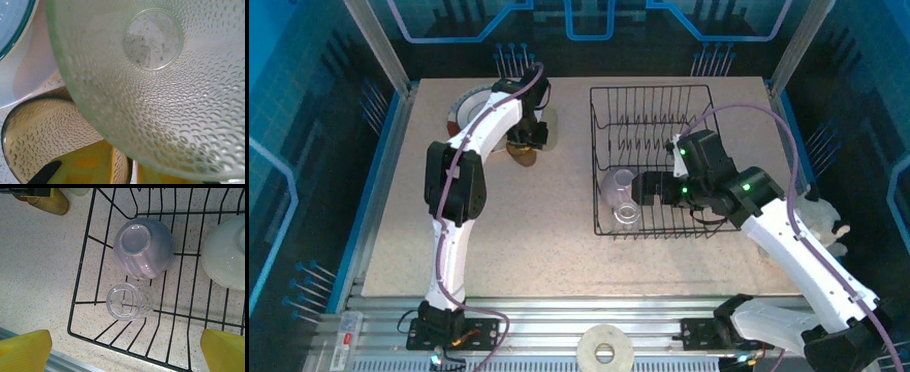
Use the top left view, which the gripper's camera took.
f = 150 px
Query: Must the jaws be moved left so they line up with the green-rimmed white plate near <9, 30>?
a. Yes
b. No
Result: a
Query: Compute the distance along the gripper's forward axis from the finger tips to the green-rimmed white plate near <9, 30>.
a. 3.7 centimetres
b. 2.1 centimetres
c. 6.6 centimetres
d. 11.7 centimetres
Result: a
